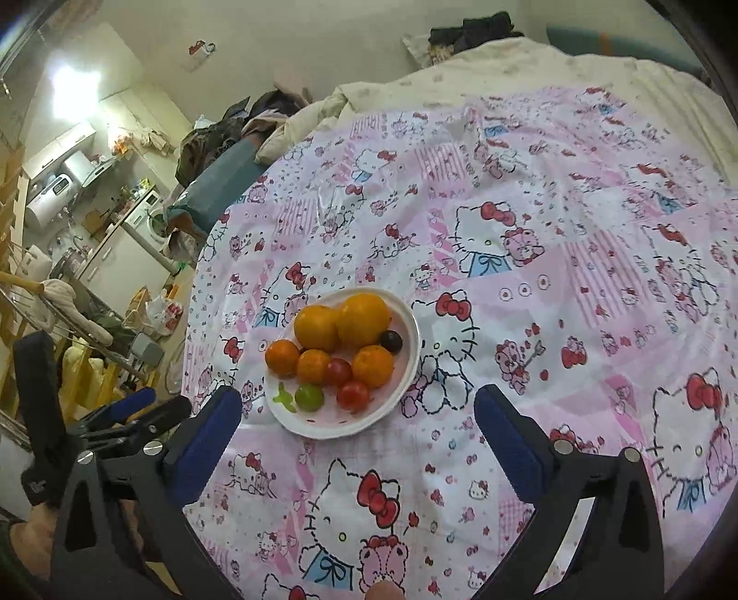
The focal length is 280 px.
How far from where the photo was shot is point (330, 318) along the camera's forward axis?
1.091 ft

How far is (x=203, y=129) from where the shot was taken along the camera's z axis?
78.8 cm

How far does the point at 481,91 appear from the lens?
64.4 cm

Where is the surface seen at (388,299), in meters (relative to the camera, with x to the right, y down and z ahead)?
(0.037, -0.009, 0.339)

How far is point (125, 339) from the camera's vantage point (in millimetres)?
1702

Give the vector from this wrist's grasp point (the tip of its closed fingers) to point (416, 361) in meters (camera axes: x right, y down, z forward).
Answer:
(0.055, 0.015, 0.138)

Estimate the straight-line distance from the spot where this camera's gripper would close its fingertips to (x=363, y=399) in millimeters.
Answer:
152

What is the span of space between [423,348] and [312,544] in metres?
0.235

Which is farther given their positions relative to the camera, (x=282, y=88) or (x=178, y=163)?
(x=282, y=88)

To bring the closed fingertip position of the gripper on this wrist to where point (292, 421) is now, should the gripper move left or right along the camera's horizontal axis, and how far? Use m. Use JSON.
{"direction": "left", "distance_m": 0.071}

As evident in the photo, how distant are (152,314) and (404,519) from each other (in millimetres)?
2106

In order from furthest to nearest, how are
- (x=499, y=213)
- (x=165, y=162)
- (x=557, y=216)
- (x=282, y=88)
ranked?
(x=165, y=162) → (x=282, y=88) → (x=499, y=213) → (x=557, y=216)

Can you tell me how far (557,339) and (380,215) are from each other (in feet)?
1.073

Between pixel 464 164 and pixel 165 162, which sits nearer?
pixel 464 164

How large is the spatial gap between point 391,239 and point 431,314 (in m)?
0.148

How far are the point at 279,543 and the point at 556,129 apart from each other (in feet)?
2.510

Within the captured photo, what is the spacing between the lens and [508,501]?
0.157 m

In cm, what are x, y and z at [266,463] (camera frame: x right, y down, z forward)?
(-10.7, 18.3, 28.7)

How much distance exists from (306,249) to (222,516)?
0.444 meters

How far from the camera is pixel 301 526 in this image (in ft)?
0.729

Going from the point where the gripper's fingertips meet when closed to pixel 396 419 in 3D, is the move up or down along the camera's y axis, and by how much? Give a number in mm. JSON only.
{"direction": "down", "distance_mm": 71}

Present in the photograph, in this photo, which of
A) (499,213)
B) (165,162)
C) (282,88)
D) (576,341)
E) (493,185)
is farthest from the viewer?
(165,162)

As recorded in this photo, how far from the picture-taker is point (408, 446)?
0.757 ft

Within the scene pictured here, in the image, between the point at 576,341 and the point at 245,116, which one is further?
the point at 245,116

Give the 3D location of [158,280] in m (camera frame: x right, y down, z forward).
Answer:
(-1.891, -0.259, 2.229)

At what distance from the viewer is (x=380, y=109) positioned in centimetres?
67.6

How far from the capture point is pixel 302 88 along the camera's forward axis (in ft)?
3.484
